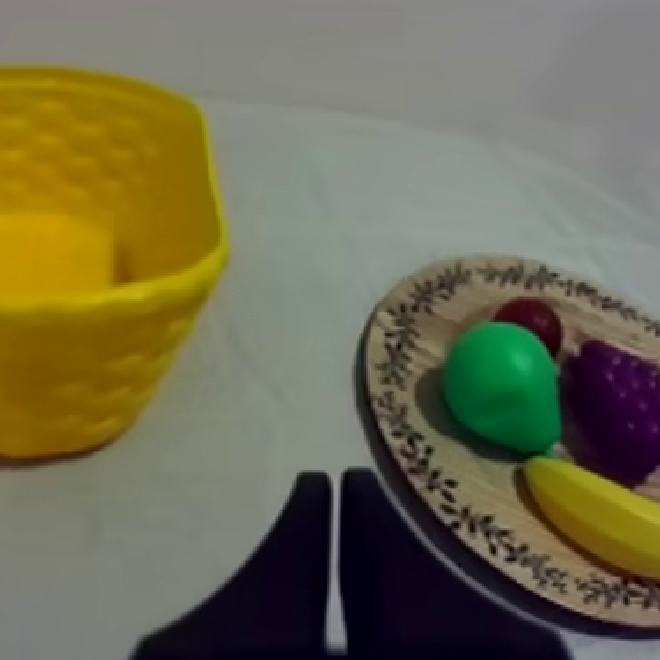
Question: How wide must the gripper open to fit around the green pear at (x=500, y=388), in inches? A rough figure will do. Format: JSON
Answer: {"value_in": 3}

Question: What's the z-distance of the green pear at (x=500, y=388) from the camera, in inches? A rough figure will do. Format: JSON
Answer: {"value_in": 14}

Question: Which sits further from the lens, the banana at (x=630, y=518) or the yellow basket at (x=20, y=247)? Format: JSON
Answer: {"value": "yellow basket"}

